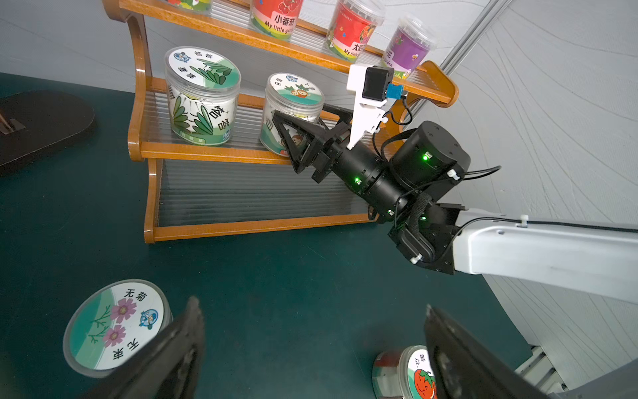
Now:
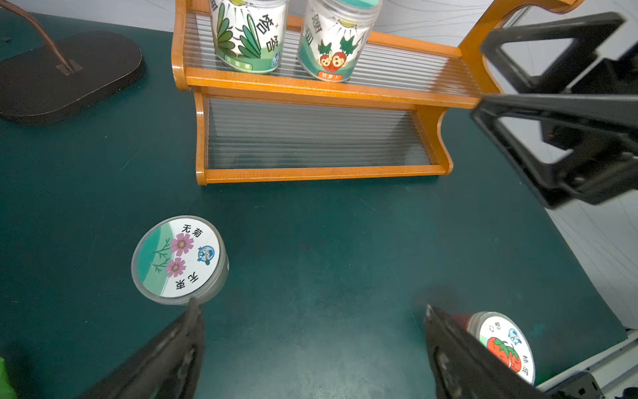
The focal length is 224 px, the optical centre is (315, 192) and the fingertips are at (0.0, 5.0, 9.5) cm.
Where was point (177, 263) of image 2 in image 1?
[116, 331]
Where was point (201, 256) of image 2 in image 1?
[143, 321]
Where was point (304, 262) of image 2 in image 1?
[252, 314]
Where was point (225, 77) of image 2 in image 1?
[178, 151]
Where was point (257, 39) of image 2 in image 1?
[209, 121]
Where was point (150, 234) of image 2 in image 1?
[89, 302]
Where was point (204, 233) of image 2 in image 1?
[149, 296]
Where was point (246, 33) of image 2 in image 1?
[199, 118]
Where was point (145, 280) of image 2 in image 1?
[78, 353]
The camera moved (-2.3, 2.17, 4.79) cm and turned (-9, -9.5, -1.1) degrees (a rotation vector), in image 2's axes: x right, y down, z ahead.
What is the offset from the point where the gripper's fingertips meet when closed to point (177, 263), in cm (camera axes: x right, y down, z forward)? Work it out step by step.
In image 1: (116, 331)
Lens distortion: small
Without the rotation = (116, 331) rotated by (9, 9.5, 1.1) degrees = (184, 271)
Disparity in y = 271 - 263 = 8 px, too small to triangulate
Depth ≈ 22.4 cm
Right of the camera ≈ -13.8 cm
Down from the camera ≈ 6.6 cm
Offset = (right, down, depth) - fingertips = (-13.8, 6.6, 22.4) - (0.0, 5.0, 9.5) = (-13.8, 1.6, 12.9) cm
Between the fingers? no
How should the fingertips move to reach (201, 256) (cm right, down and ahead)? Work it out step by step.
In image 1: (143, 321)
Lens distortion: small
Without the rotation = (143, 321) rotated by (9, 9.5, 1.1) degrees = (203, 265)
Disparity in y = 265 - 256 = 9 px, too small to triangulate
Depth ≈ 23.2 cm
Right of the camera ≈ -11.8 cm
Down from the camera ≈ 6.2 cm
Offset = (right, down, depth) - fingertips = (-11.8, 6.2, 23.2) - (0.0, 5.0, 9.5) = (-11.8, 1.2, 13.7) cm
Between the fingers? no
